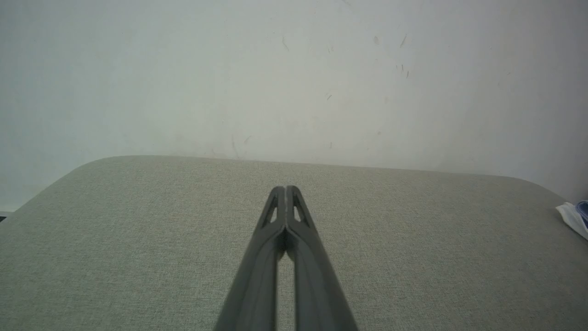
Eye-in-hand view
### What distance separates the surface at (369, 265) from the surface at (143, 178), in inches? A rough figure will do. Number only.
15

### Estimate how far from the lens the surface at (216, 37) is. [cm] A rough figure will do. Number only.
48

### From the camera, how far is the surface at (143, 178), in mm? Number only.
390

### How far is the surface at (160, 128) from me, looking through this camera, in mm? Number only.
587

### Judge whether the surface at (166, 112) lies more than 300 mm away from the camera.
Yes.

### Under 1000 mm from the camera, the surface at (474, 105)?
Yes.

